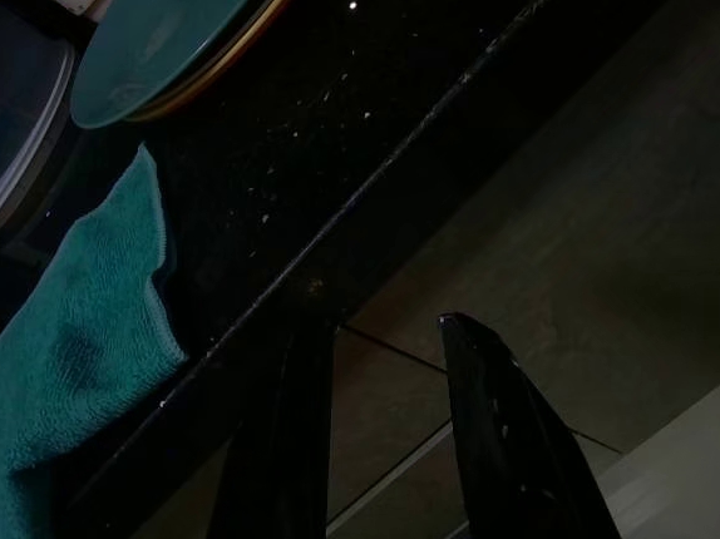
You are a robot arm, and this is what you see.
quick q: pixel column 216, row 39 under 90 mm from the cam?
Answer: no
Which of these two is further from the camera: pixel column 666, row 75, pixel column 222, row 387?
Answer: pixel column 666, row 75
Say the depth of pixel column 675, row 117.
Answer: 235 mm
Compare the depth of pixel column 719, row 134 and pixel column 1, row 70; which is closer to the camera?
Answer: pixel column 719, row 134
Give me the range from the camera to pixel column 139, row 306.
Answer: 201 mm
Between pixel column 139, row 306 and pixel column 216, row 39, how far is it?
Answer: 116 mm
Quick check: how far is pixel column 666, row 75 from pixel column 222, row 387?
Answer: 217 mm
Could you work out the distance between pixel column 719, row 134 and pixel column 1, row 70?
Answer: 526 mm
